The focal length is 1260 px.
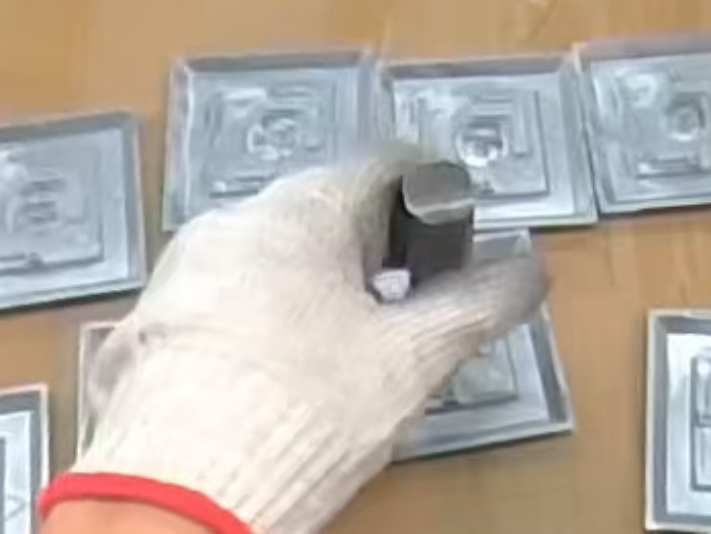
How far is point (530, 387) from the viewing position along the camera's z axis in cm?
49.5

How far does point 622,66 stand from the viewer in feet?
1.85

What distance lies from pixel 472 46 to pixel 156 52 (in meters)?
0.14

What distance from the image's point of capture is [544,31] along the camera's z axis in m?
0.58

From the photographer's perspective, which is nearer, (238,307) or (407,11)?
(238,307)

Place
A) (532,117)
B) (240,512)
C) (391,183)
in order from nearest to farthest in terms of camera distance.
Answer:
1. (240,512)
2. (391,183)
3. (532,117)

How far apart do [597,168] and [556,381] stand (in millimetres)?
103

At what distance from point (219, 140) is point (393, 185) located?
175mm

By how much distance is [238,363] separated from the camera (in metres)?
0.36

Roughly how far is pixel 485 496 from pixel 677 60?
0.724 ft

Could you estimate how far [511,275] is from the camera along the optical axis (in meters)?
0.41

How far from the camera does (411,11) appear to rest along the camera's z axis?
586 millimetres

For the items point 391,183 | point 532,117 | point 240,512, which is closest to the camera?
point 240,512

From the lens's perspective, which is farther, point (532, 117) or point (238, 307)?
point (532, 117)

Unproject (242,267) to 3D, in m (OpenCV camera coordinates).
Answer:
(-0.032, 0.000, 0.372)

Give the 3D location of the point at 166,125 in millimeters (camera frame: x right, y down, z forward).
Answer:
(-82, -62, 563)

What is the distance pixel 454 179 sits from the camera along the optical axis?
40.4cm

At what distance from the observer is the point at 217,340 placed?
36.6 cm

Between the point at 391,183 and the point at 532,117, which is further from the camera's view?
the point at 532,117

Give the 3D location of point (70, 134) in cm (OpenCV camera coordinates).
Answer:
(-12.2, -5.8, 56.4)

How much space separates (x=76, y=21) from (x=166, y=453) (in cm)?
29.8

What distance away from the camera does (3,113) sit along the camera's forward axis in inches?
22.50

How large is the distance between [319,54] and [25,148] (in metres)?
0.13
